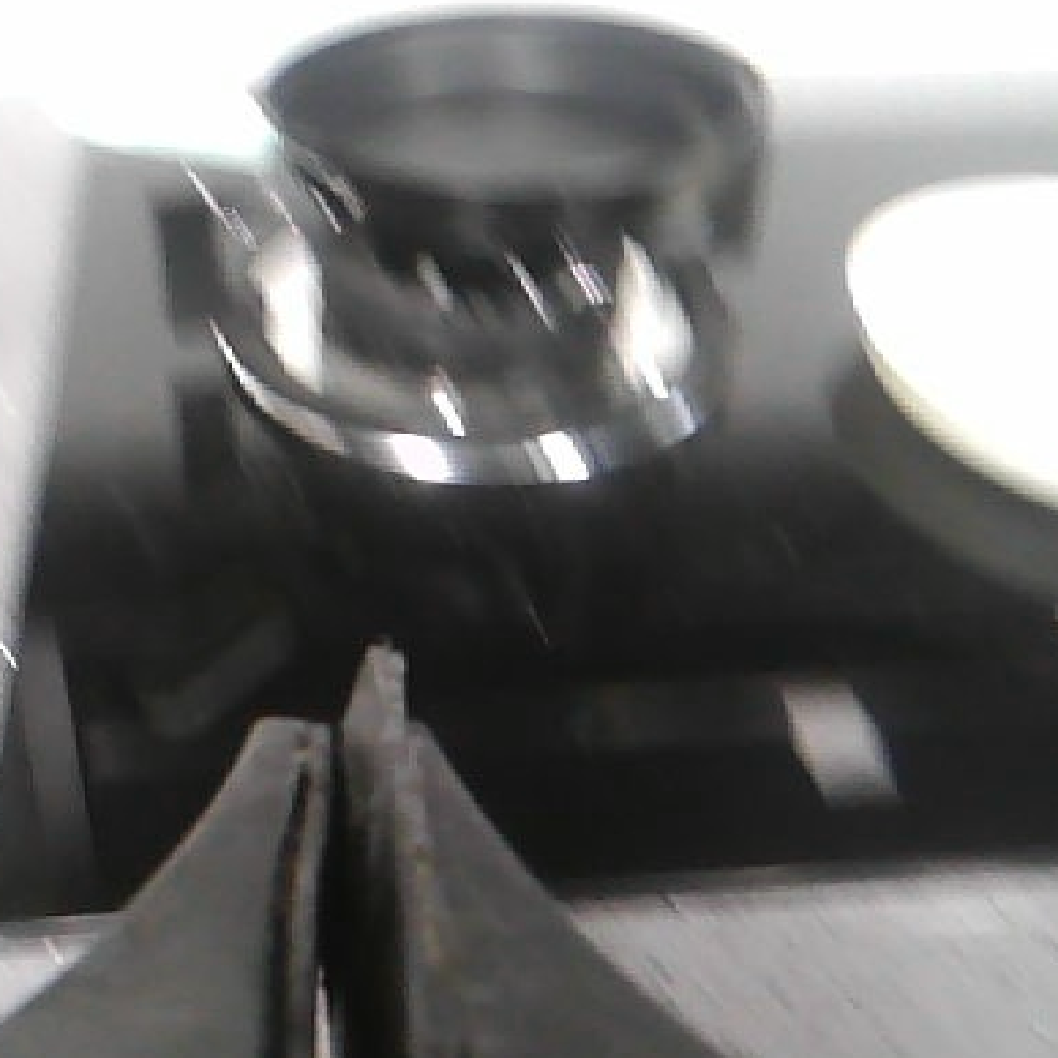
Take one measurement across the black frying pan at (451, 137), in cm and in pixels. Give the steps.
Actual size ≈ 14.3 cm
Edge pixels: (286, 149), (761, 113)
Size in the image = √((761 - 286)² + (149 - 113)²) = 476 px
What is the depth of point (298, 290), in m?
0.471
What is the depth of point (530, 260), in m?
0.372
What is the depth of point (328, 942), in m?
0.106
